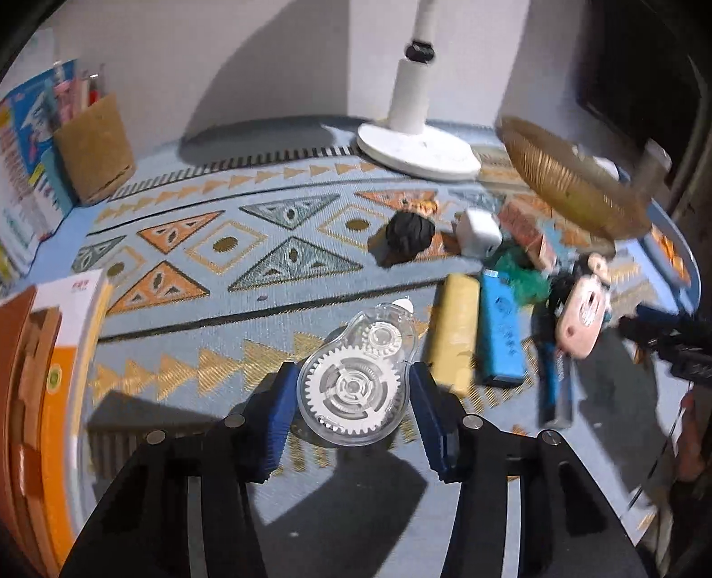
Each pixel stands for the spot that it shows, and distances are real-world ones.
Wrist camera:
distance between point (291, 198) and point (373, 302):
0.122 metres
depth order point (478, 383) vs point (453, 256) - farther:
Point (453, 256)
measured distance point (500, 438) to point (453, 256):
0.153 metres
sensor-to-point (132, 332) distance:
0.128 metres
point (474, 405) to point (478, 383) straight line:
0.014 metres
